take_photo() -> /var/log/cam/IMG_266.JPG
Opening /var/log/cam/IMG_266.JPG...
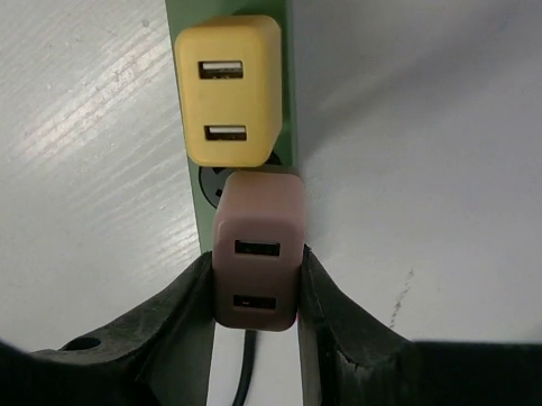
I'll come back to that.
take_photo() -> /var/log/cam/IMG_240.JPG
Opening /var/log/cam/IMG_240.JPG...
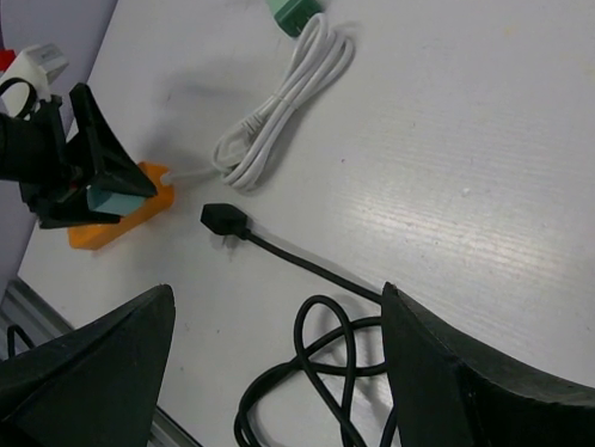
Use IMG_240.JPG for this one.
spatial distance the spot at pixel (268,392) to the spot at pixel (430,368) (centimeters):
31.9
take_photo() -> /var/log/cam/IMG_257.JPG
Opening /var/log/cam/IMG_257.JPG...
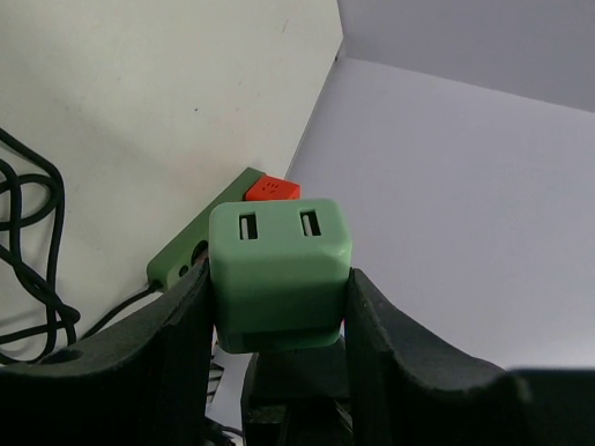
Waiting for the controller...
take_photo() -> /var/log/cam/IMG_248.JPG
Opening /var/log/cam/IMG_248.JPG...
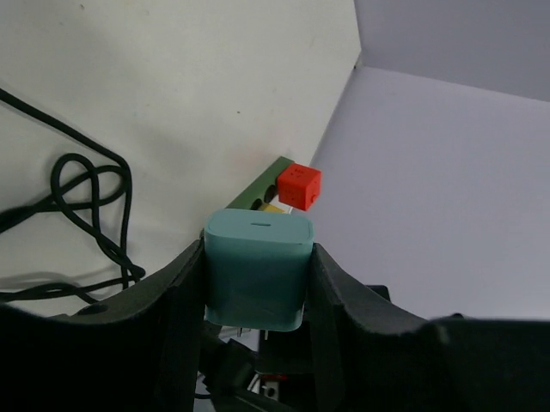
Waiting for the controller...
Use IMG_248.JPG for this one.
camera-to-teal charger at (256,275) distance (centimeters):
12.7
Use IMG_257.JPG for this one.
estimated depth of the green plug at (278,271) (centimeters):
12.6
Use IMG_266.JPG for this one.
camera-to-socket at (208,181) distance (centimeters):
18.8
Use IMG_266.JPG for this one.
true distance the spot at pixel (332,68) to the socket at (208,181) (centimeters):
7.4
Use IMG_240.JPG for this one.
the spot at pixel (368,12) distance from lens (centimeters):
42.0
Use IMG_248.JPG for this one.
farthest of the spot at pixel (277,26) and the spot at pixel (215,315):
spot at pixel (277,26)
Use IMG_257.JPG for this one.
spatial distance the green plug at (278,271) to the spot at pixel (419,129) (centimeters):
85.6
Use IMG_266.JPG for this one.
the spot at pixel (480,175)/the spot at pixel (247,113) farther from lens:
spot at pixel (480,175)
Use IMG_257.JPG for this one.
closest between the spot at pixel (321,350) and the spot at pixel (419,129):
spot at pixel (321,350)
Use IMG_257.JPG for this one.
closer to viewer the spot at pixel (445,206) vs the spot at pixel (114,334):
spot at pixel (114,334)
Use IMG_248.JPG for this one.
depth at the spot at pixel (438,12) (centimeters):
63.7
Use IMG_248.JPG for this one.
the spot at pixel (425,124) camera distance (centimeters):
82.4
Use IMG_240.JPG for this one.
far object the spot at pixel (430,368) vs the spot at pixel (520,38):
spot at pixel (520,38)
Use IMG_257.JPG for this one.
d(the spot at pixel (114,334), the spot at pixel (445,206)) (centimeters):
84.5
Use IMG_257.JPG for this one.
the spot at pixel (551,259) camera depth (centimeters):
80.1
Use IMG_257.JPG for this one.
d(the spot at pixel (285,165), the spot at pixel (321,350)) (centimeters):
68.1
